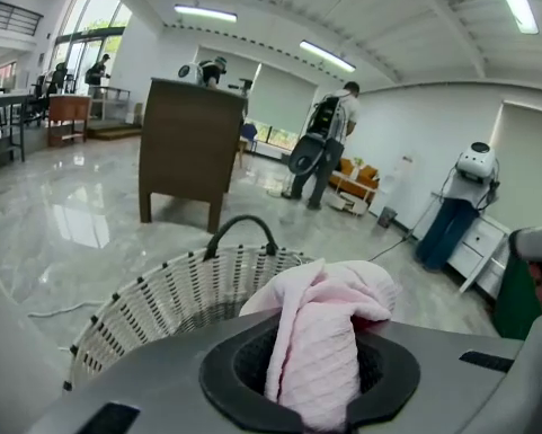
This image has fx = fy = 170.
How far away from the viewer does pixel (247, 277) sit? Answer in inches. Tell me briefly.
Somewhere near 12.8 inches.
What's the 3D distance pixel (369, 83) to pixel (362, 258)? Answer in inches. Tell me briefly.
~183.3 inches
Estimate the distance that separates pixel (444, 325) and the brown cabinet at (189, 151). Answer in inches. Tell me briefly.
About 70.7 inches.
